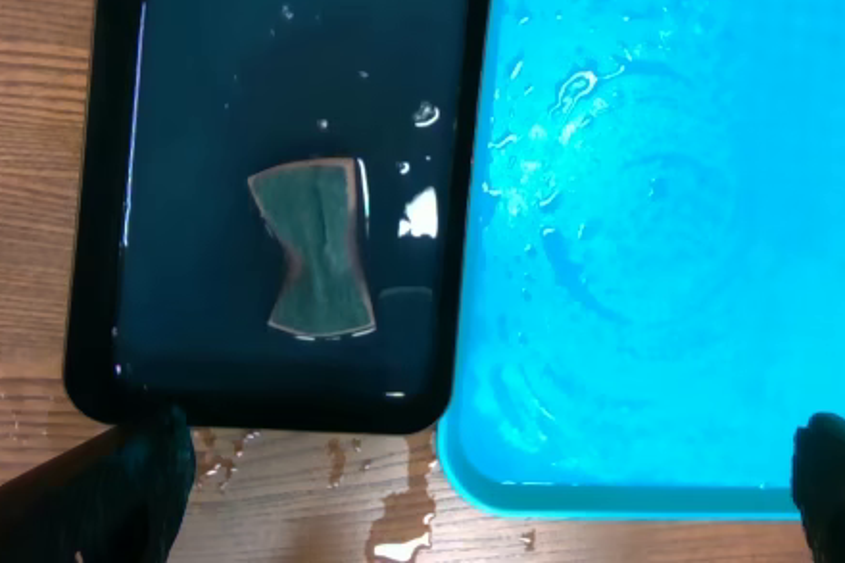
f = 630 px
The forward offset of the dark navy tray at (x=281, y=4) from the gripper's fingertips along the gripper's pointing direction is 11.0 inches.
The gripper's remaining advance to be level with the grey-green sponge is 8.4 inches.
Taken left-right from the claw, the grey-green sponge is located 3.6 inches to the left.
The depth of the turquoise tray at (x=705, y=177) is 15.2 inches.
The TCP must translate sideways to align with the dark navy tray at (x=281, y=4), by 4.6 inches to the left.
The turquoise tray at (x=705, y=177) lies to the gripper's right.
